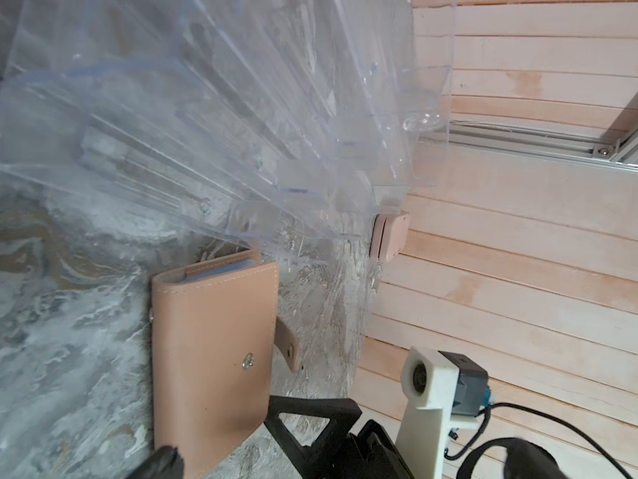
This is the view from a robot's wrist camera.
**Looking at this frame, how far are the fingertips from the wallet at (211,355)? Answer in a sentence.**
The fingertips are 0.095 meters from the wallet at (211,355).

